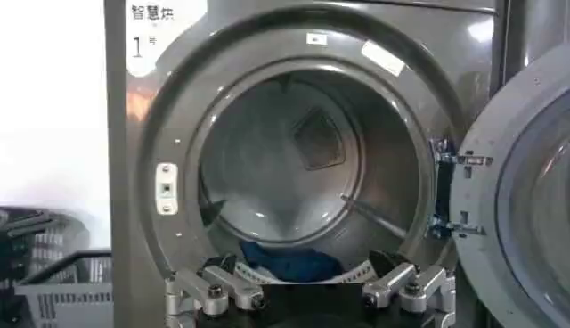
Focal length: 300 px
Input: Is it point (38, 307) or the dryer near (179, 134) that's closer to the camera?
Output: dryer near (179, 134)
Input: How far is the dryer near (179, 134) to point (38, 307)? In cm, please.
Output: 5.6
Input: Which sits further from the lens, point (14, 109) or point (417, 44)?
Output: point (14, 109)
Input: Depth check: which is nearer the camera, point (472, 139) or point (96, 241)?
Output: point (472, 139)
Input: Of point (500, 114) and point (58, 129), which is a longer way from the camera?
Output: point (58, 129)
